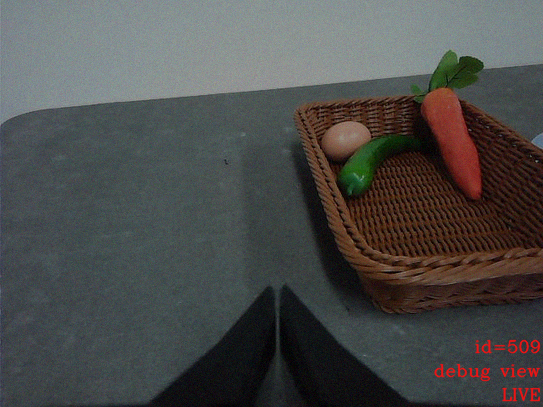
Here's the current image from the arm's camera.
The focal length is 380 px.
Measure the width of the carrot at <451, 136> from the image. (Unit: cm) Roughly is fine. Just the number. 3
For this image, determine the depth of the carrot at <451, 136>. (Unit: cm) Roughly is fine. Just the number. 39
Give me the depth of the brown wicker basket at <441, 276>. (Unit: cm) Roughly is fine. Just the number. 21
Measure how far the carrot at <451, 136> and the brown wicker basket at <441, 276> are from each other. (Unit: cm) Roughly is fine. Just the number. 23
